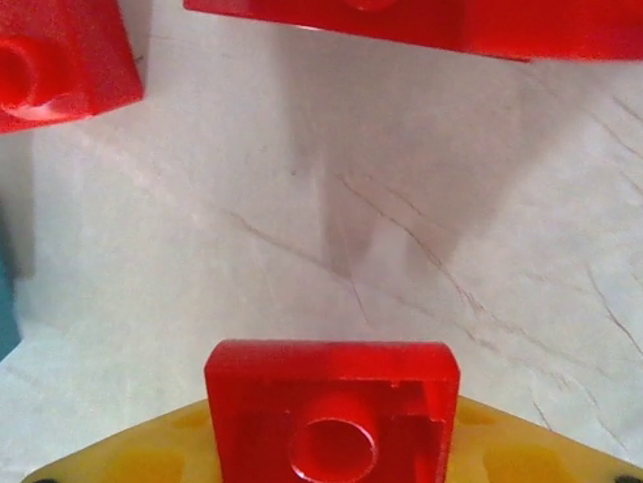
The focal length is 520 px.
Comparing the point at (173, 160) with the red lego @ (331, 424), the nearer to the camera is the red lego @ (331, 424).
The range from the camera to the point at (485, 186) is 9.4 cm.
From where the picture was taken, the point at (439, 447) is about 6.6 cm away.
